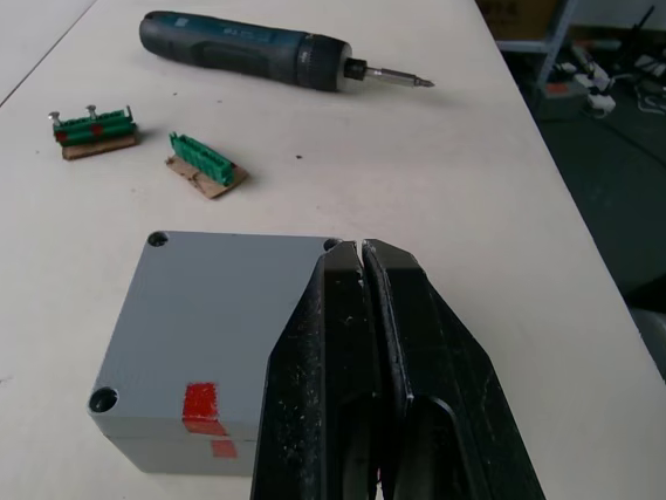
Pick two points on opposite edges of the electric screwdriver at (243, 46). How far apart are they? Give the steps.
Real span ≈ 23.7 cm
Edge pixels: (139, 26), (433, 85)
Span in pixels = √((433 - 139)² + (85 - 26)²) = 300 px
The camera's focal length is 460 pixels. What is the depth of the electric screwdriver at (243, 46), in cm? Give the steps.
Depth = focal length × real span / span in pixels = 460 × 23.7 / 300 = 36.3 cm
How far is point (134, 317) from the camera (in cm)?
15.5
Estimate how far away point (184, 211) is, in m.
0.26
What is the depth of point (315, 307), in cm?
7.1
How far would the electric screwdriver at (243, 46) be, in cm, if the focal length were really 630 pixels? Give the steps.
Depth = focal length × real span / span in pixels = 630 × 23.7 / 300 = 49.8 cm
